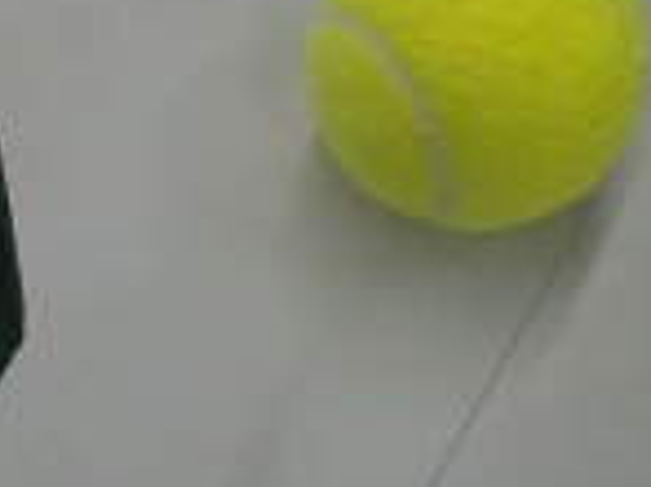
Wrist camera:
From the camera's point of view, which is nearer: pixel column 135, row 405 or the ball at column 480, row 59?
the ball at column 480, row 59
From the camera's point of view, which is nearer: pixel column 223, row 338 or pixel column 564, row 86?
pixel column 564, row 86
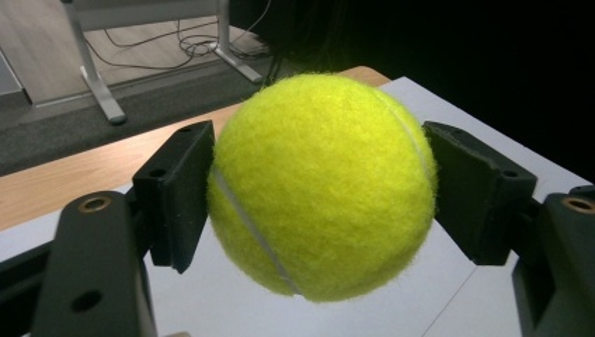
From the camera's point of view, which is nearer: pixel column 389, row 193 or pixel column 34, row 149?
pixel column 389, row 193
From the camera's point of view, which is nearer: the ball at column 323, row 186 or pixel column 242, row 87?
the ball at column 323, row 186
